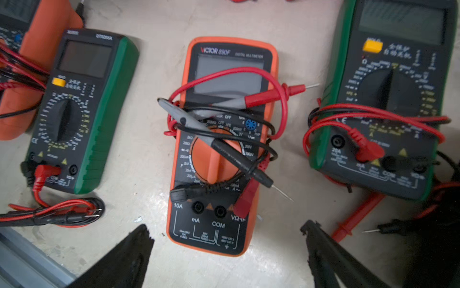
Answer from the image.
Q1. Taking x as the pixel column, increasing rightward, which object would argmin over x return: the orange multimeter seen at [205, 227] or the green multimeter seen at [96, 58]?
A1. The green multimeter.

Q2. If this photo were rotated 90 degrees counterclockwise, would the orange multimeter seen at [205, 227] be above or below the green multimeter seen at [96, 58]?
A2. Above.

